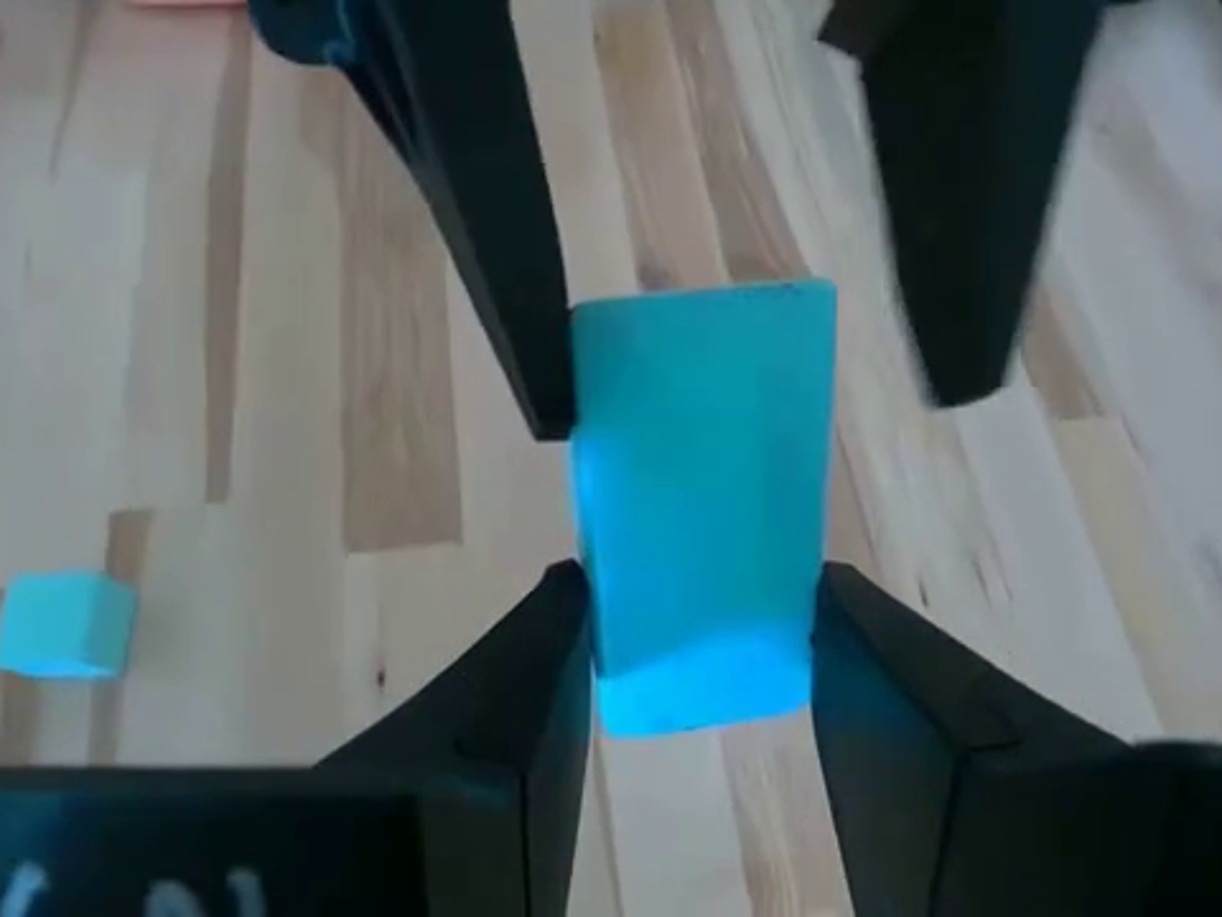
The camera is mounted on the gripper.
If this scene were split into depth-ordered layers for compositing, would the layer for the cyan cube located at x=70, y=610 sit above the layer for the light cyan block located at x=703, y=365? Answer: no
Suppose the image is a map with north at the top. Is the light cyan block located at x=703, y=365 north of the cyan cube located at x=70, y=610? Answer: yes
